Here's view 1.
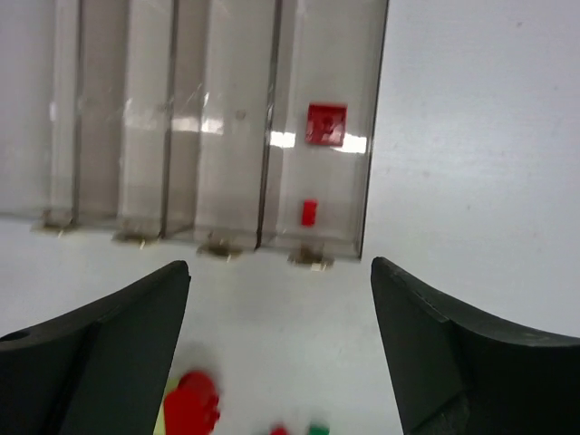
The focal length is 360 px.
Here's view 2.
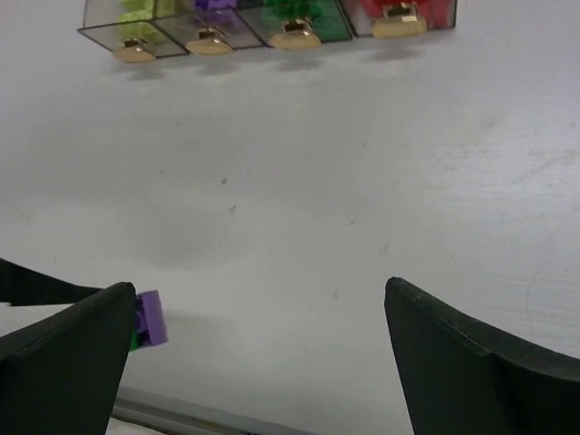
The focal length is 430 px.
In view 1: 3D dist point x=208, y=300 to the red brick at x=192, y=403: 9.1cm.
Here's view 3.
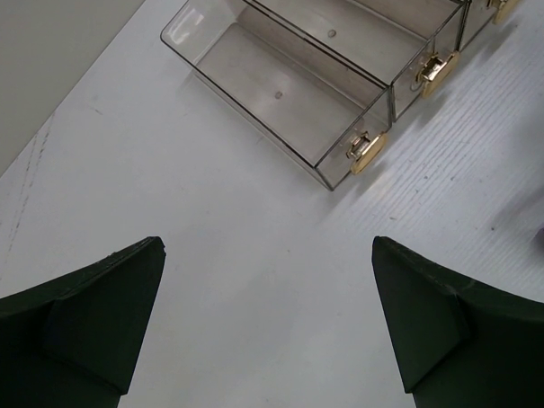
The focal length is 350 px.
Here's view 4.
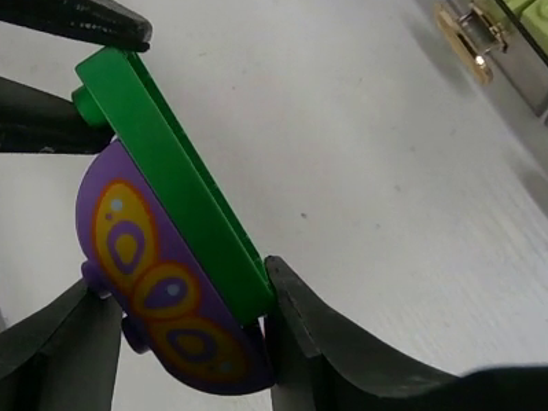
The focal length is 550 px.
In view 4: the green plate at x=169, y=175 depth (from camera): 10.6cm.
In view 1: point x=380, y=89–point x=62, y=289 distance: 37.4cm.
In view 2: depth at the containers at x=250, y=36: 37.6cm.
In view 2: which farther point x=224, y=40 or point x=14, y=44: Point x=14, y=44.
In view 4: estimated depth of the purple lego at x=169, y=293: 11.1cm.
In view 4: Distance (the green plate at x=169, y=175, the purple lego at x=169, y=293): 2.5cm.
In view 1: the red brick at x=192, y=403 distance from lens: 31.3cm.
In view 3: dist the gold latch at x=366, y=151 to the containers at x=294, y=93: 12.0cm.
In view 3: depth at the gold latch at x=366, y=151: 26.3cm.
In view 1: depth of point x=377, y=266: 13.6cm.
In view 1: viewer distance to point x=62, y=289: 37.4cm.
